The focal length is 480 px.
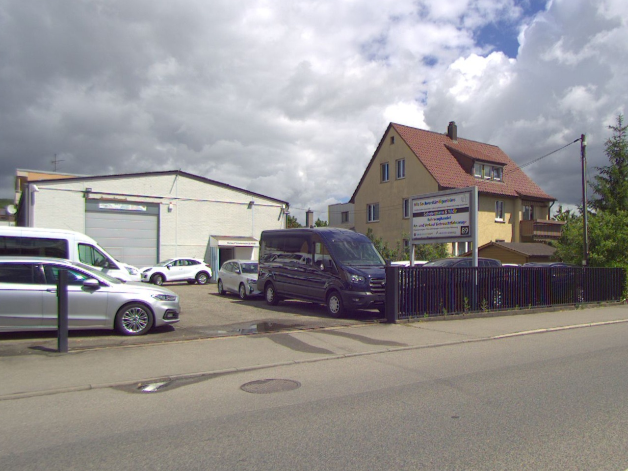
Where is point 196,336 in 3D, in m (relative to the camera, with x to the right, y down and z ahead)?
(-2.19, 1.81, 9.03)

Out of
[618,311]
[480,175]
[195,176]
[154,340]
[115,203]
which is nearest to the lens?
[154,340]

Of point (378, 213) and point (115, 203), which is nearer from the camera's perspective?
point (115, 203)

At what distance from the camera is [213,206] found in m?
31.2

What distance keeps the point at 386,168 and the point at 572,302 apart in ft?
67.3

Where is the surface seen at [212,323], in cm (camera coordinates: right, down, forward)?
(-228, 189, 1093)

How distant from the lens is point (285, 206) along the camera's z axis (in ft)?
112

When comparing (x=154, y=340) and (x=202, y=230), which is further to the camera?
(x=202, y=230)

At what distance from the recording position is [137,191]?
28.8m

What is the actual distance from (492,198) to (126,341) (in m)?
30.7

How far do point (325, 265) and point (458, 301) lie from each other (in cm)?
556

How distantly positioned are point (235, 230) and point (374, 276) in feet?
67.2

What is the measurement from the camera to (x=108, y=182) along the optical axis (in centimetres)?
2801

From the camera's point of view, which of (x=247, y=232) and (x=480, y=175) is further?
(x=480, y=175)

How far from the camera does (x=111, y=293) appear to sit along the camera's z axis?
9.61 meters

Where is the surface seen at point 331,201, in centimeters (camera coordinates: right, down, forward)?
(302, -530, 7906)

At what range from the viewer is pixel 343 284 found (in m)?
12.6

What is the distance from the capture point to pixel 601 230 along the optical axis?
63.9ft

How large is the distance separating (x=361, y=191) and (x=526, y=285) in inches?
924

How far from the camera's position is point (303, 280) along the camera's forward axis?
45.4 feet

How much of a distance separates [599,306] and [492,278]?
15.4 ft

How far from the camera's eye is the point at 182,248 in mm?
30073

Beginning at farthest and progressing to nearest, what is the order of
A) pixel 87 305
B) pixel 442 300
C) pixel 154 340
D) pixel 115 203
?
pixel 115 203 → pixel 442 300 → pixel 87 305 → pixel 154 340
